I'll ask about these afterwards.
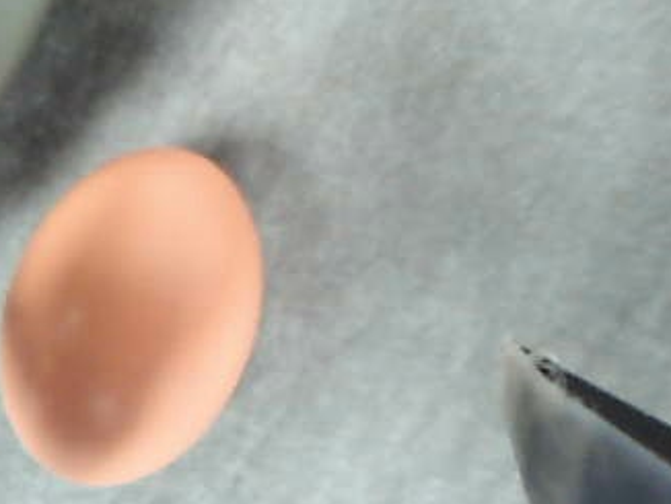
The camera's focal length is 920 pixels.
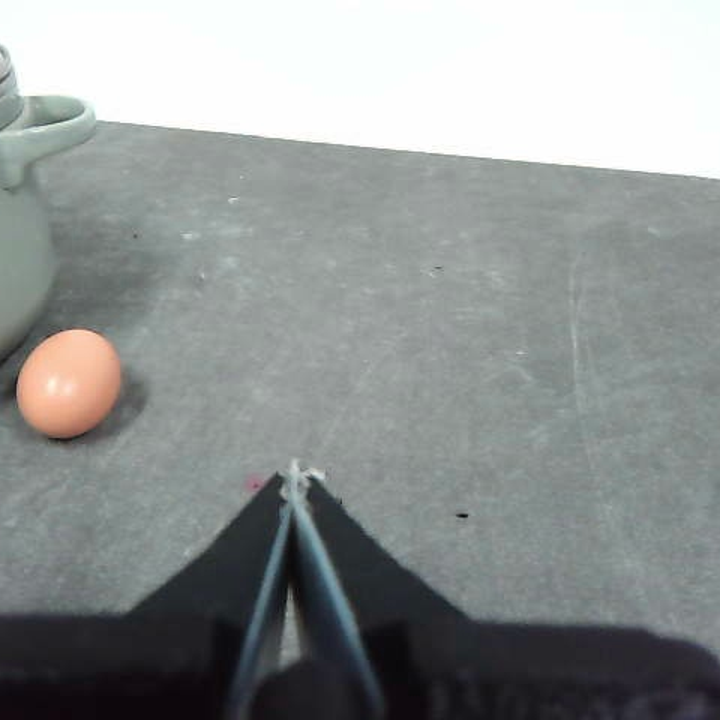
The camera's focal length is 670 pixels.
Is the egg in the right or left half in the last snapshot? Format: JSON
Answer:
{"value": "left"}
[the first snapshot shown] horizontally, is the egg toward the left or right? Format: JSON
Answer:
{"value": "left"}
